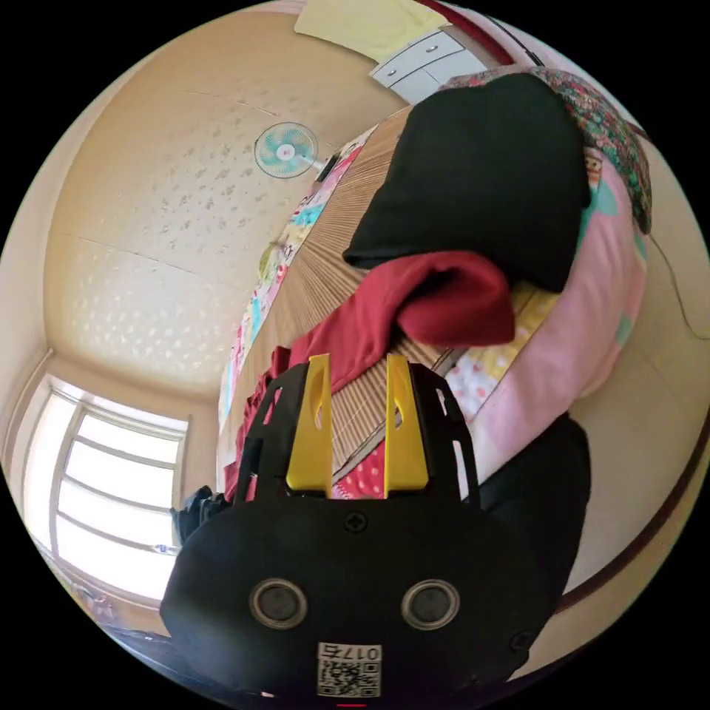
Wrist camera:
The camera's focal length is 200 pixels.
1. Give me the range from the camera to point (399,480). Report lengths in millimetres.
61
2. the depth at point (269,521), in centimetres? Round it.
4
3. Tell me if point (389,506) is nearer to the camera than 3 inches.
yes
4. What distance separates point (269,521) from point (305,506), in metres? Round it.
0.01
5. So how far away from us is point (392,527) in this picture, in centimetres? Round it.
4
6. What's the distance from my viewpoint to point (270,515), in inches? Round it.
2
